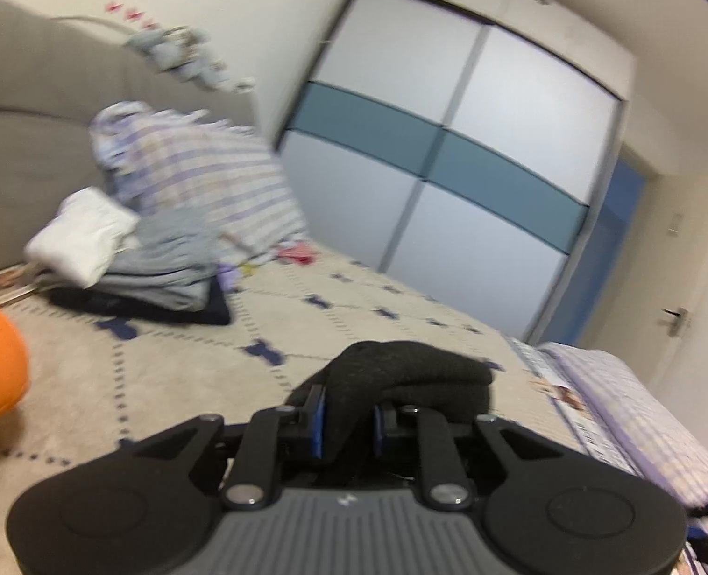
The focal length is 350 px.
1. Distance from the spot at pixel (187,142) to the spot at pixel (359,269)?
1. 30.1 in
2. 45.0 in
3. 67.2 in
1
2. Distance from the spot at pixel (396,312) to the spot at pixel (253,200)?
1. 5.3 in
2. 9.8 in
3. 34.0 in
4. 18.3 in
4
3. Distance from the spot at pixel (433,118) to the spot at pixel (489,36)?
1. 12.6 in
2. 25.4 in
2
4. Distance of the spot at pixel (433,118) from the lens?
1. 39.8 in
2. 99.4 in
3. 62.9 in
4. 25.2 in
3
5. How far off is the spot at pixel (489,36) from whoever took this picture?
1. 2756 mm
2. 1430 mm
2
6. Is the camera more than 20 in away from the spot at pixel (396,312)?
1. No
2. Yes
2
